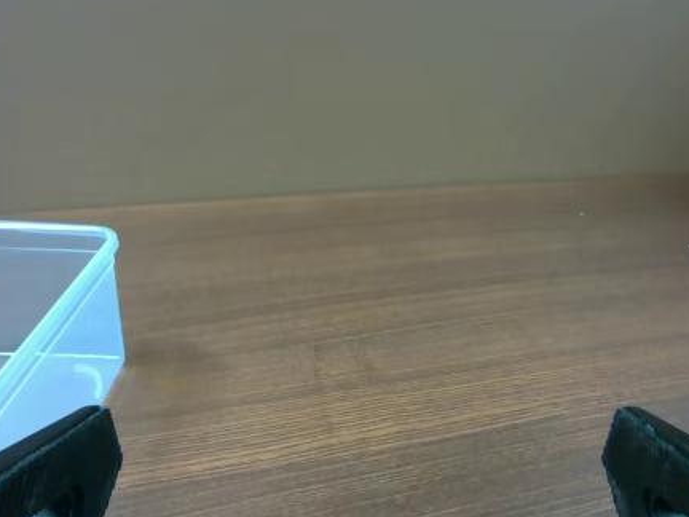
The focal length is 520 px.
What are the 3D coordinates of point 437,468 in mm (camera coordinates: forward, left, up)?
(294, -53, -119)

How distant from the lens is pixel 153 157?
580 millimetres

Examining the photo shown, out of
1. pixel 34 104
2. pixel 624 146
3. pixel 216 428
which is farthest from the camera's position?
pixel 624 146

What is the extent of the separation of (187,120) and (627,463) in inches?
22.01

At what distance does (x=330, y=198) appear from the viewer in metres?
0.621

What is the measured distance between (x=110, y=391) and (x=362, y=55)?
0.422 m

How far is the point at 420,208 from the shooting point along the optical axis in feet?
1.964

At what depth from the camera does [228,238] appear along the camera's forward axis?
528 mm

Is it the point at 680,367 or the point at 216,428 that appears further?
the point at 680,367

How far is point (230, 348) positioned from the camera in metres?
0.380

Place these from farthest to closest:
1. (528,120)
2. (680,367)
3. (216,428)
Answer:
1. (528,120)
2. (680,367)
3. (216,428)

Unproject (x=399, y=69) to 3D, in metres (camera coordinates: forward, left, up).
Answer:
(0.585, -0.063, 0.216)

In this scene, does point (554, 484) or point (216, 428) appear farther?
point (216, 428)

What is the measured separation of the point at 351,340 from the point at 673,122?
606 mm

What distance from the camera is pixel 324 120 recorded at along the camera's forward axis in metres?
0.597

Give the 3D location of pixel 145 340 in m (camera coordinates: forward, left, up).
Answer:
(0.388, 0.146, -0.060)

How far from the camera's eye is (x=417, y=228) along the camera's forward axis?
55.3 cm

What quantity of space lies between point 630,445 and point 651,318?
0.394 m

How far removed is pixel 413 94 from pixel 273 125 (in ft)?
0.551

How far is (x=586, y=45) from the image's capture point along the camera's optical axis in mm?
617

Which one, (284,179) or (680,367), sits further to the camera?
(284,179)

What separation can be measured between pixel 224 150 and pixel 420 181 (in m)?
0.246

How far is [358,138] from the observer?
2.024ft
